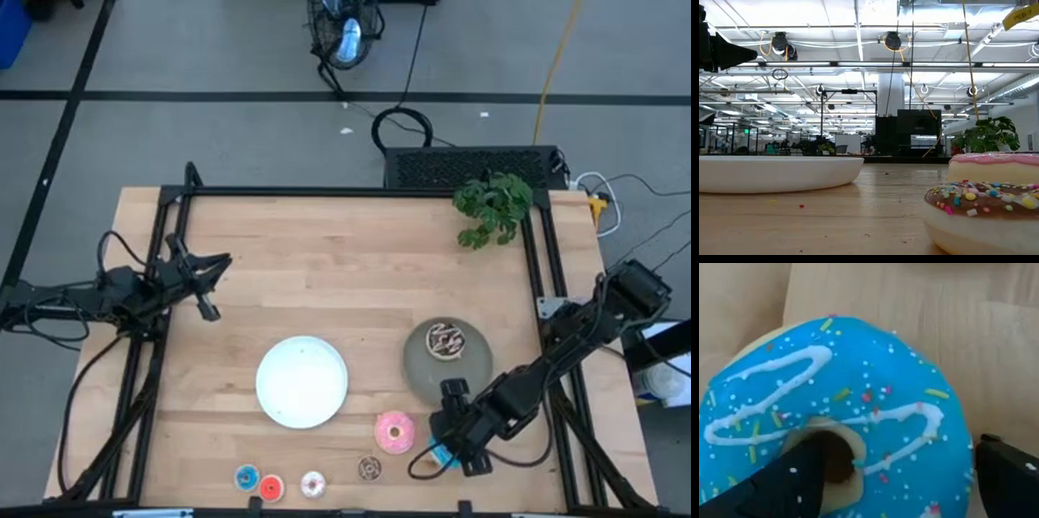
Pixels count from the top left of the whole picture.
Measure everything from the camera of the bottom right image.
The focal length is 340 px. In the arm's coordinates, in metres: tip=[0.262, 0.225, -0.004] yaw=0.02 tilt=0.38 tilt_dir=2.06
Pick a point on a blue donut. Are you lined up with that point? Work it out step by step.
Blue donut: pixel (876, 399)
Spot straight below the gripper: (900, 448)
Gap right in the image ≈ -0.005 m
Gap up in the image ≈ 0.017 m
Image right, in the arm's axes = (cos(yaw), sin(yaw)) = (cos(0.02), sin(0.02)) = (1.000, 0.020)
Image up, in the arm's axes = (-sin(yaw), cos(yaw)) = (-0.020, 1.000)
Move = gap right × image right + gap up × image up = -0.005 × (1.000, 0.020) + 0.017 × (-0.020, 1.000) = (-0.005, 0.017) m
New position = tip + move = (0.262, 0.225) + (-0.005, 0.017) = (0.257, 0.242) m
Length of the move = √((-0.005)² + 0.017²) = 0.018 m
Lined up (within 0.02 m)? 0.018 < 0.02, so yes
